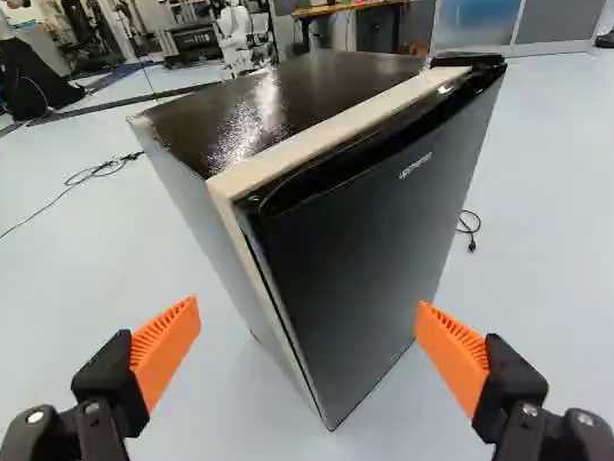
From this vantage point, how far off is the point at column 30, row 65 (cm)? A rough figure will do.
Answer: 386 centimetres
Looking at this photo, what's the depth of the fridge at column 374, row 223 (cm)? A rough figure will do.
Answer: 37 centimetres
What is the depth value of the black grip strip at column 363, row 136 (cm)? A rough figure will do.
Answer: 31 centimetres
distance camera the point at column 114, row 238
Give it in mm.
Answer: 1574 millimetres
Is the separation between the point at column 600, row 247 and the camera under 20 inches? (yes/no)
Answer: No
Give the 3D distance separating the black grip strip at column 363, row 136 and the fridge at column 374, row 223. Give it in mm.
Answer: 113 millimetres
